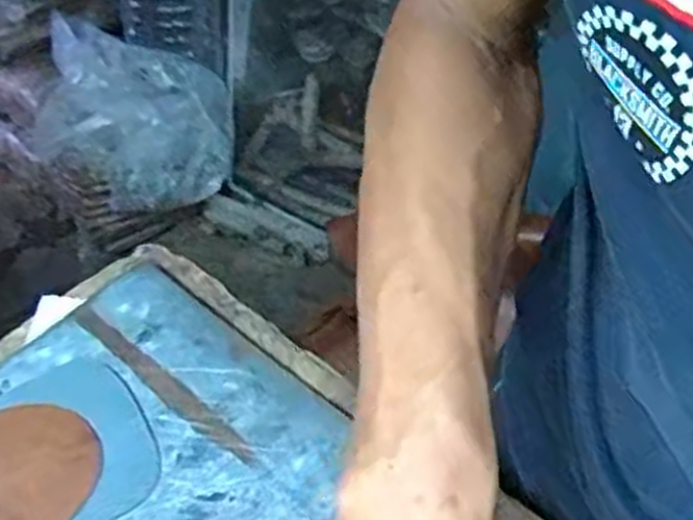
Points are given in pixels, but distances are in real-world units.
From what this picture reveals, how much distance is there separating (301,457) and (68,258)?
154.6 centimetres

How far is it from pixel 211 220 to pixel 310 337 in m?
0.348

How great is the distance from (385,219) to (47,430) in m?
0.216

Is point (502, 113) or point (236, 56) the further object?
point (236, 56)

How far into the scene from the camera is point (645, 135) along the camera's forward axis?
0.804 feet

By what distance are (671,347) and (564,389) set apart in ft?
0.300

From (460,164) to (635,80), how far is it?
0.370ft

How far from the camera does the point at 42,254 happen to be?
6.094 ft

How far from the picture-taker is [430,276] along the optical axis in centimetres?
32.4

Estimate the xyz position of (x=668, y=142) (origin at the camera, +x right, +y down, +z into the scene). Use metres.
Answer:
(0.097, -0.035, 0.236)

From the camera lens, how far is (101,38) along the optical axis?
5.504 feet

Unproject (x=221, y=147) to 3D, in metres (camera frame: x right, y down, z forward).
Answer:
(-0.250, -0.234, 1.739)

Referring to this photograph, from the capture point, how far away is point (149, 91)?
65.44 inches

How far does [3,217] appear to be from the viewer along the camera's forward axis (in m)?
1.874

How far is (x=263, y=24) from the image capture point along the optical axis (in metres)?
1.771

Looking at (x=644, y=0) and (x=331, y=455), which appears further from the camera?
(x=331, y=455)

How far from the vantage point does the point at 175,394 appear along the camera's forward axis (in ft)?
1.506

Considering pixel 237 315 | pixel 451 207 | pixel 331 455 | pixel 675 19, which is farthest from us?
pixel 237 315

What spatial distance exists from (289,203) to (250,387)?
138.2 centimetres

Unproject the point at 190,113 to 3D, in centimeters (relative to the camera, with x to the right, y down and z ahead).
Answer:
(-30.0, -29.1, 166.6)

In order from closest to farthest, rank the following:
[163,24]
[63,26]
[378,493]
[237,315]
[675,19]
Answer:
[675,19] → [378,493] → [237,315] → [163,24] → [63,26]

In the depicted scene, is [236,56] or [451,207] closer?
[451,207]

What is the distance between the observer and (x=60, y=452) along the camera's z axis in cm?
43.4
